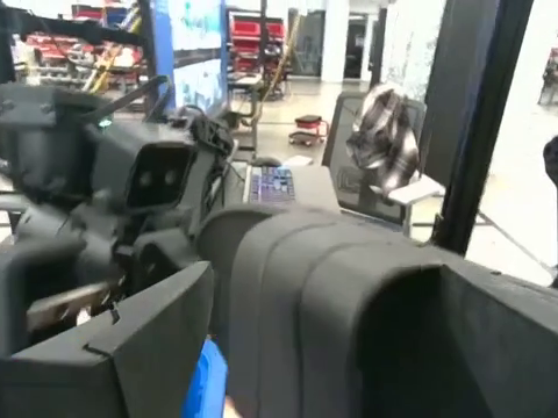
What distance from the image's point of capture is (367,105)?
1.70 meters

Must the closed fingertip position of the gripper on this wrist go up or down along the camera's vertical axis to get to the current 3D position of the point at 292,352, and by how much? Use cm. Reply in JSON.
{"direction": "down", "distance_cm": 2.5}

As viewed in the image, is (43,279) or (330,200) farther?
(330,200)

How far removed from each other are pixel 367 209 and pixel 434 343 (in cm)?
179.2

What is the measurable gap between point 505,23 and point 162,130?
35.7 centimetres

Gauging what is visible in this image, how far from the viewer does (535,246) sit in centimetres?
246.2

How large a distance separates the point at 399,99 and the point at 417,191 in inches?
16.26

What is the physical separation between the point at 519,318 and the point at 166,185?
7.88 inches

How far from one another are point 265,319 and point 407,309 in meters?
0.05

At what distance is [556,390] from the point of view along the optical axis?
0.209 ft

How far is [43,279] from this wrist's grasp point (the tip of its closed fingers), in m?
0.13

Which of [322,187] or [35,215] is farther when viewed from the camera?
[322,187]

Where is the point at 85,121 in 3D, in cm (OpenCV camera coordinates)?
(-12.1, -5.5, 23.9)

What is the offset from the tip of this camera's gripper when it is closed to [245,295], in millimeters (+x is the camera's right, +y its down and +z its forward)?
(-27, 12, 30)

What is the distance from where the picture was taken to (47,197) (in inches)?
9.61

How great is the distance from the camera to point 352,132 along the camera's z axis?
179.0cm

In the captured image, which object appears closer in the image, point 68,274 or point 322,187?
point 68,274

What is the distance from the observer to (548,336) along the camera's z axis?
0.07 metres

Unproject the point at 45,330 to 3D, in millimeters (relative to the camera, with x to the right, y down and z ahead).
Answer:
(-97, 51, 159)

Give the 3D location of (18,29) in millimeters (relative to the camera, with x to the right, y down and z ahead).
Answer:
(-505, -348, 747)

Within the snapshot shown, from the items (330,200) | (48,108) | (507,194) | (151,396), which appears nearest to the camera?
(151,396)

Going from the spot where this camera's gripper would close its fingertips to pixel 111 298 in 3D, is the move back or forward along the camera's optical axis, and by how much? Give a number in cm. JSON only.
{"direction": "forward", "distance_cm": 7.9}

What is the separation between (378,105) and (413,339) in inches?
66.61

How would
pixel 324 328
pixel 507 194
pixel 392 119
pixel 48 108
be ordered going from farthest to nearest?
1. pixel 507 194
2. pixel 392 119
3. pixel 48 108
4. pixel 324 328

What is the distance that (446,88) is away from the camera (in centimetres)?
295.1

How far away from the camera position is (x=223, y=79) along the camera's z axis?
47.05 inches

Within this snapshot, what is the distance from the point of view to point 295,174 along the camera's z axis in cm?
120.8
